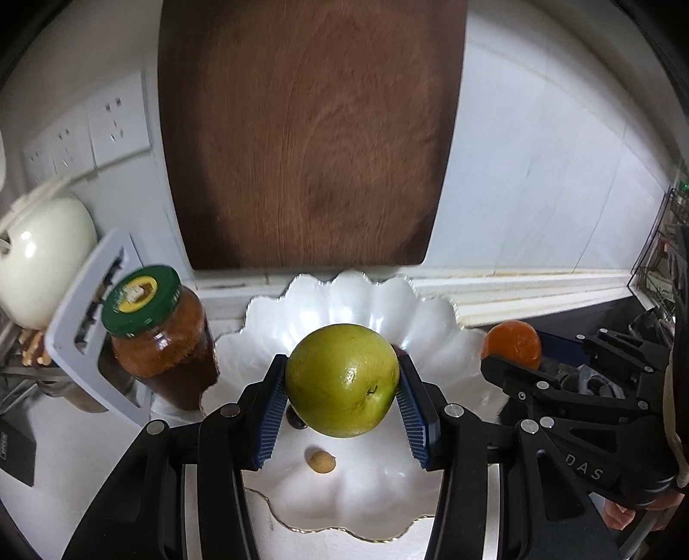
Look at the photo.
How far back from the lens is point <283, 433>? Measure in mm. 229 mm.
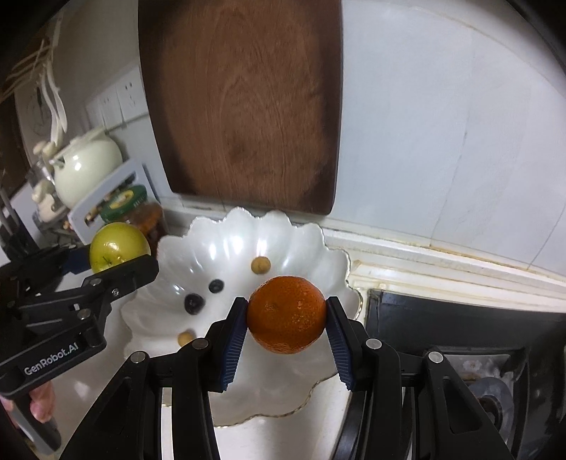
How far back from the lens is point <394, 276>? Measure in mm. 301 mm.
